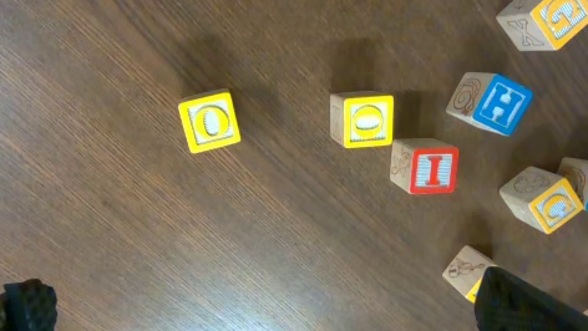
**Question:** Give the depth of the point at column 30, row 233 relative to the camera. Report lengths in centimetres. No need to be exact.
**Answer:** I'd estimate 26 cm.

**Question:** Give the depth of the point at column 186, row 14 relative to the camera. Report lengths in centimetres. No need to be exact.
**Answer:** I'd estimate 24 cm.

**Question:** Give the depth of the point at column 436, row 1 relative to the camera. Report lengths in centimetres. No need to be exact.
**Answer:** I'd estimate 27 cm.

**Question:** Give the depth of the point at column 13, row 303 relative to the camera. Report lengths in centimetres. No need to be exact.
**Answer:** I'd estimate 8 cm.

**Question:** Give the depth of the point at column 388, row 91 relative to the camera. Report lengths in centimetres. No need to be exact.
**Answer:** I'd estimate 28 cm.

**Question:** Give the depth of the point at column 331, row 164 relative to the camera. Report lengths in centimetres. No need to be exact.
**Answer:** I'd estimate 28 cm.

